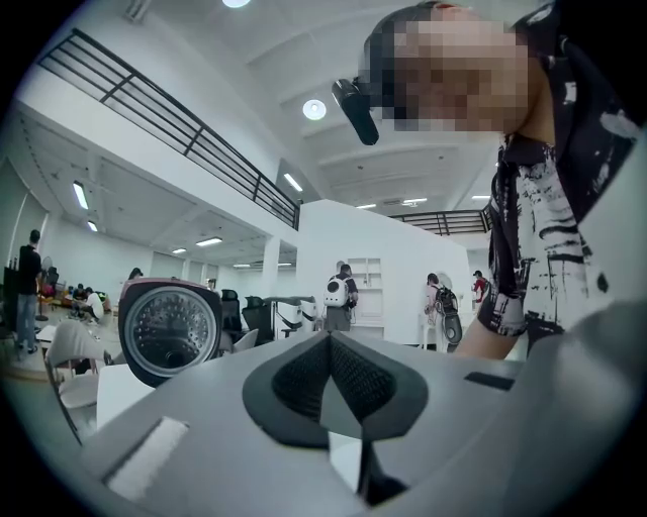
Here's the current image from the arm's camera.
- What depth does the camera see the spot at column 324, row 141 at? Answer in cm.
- It's 481.1 cm away.
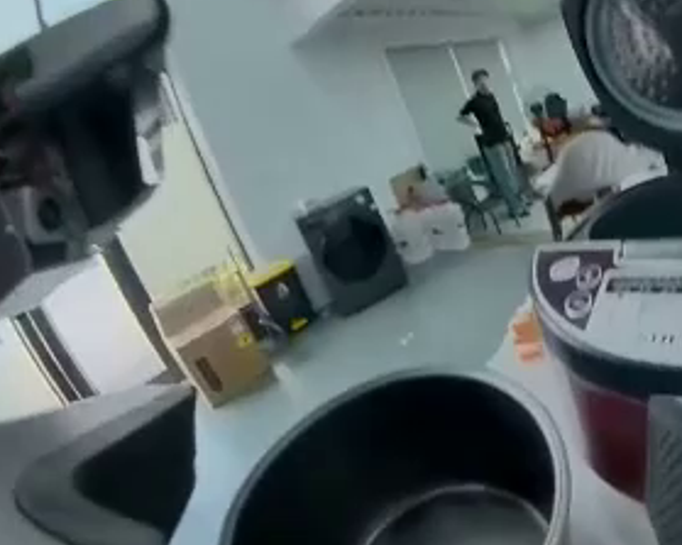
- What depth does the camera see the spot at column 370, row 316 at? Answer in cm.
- It's 277.6 cm away.
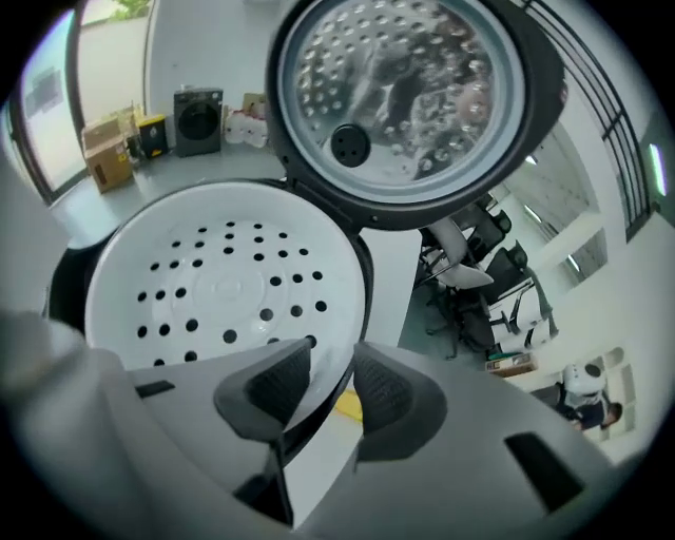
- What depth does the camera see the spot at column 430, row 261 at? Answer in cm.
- It's 127.4 cm away.
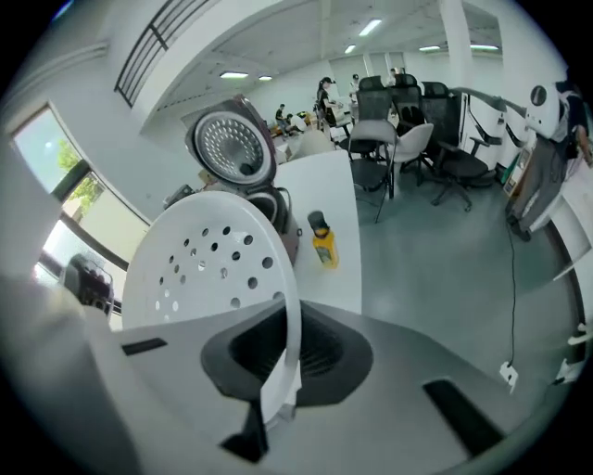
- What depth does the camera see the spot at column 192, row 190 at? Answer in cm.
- It's 217.8 cm away.
